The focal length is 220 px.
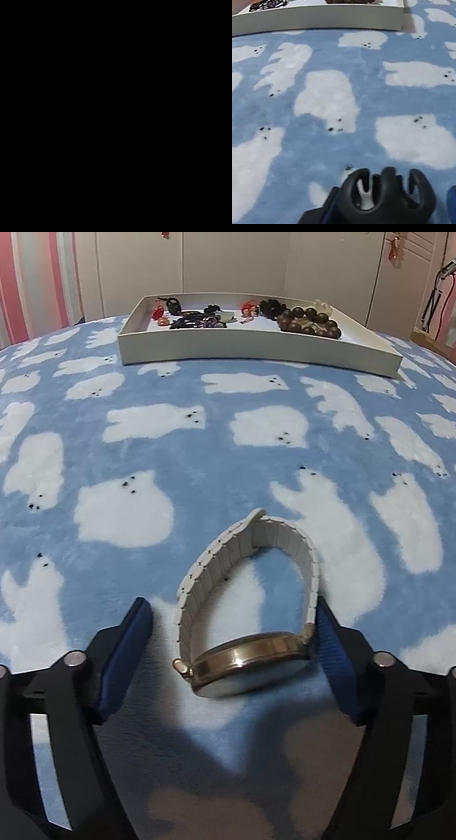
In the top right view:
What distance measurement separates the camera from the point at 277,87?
0.201 meters

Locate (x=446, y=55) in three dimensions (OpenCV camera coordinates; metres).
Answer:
(0.115, -0.067, 0.227)

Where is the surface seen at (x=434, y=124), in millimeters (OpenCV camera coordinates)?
(68, 9, 157)

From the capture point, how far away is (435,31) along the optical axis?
0.271m

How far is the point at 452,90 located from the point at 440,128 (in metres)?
0.052

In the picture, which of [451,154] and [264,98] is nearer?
[451,154]

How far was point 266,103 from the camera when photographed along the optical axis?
186mm

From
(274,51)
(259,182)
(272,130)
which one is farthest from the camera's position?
(274,51)

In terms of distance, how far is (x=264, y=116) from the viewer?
17.6cm

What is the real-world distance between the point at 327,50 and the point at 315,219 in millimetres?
195

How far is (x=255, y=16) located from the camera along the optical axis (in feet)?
0.905

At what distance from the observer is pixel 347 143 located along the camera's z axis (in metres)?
0.151

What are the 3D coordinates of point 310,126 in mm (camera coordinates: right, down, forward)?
(-25, 11, 164)

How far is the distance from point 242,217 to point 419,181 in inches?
4.32

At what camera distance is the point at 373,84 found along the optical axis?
0.637 feet

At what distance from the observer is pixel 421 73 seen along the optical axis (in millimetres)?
204

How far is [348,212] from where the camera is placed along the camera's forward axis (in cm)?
9.2

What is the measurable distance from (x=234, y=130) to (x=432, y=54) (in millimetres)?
216

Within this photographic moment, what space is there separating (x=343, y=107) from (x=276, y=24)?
18.9cm

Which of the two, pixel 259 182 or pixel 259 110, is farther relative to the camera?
pixel 259 110

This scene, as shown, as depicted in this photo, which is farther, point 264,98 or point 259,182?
point 264,98

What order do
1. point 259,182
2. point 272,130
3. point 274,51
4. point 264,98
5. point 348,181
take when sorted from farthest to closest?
point 274,51, point 264,98, point 272,130, point 259,182, point 348,181

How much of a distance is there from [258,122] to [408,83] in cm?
13.5
